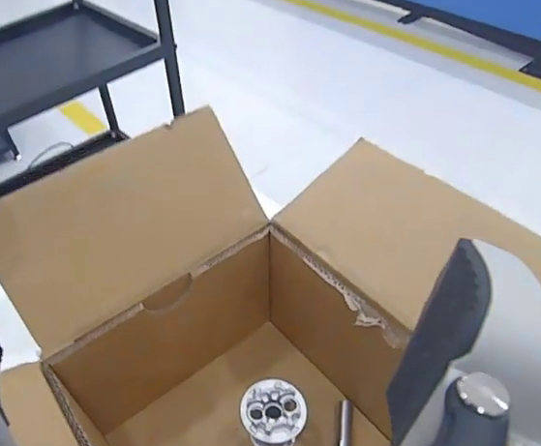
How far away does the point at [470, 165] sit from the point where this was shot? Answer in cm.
Approximately 165.7 cm.
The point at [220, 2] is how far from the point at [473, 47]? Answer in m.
approx 1.419 m
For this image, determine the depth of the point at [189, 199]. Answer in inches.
Maybe 15.6 in.
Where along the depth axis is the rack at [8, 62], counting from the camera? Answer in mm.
Maybe 768 mm.
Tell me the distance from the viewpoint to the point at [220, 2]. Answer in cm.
Estimated at 272.1 cm.
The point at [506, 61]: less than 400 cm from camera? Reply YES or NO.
YES
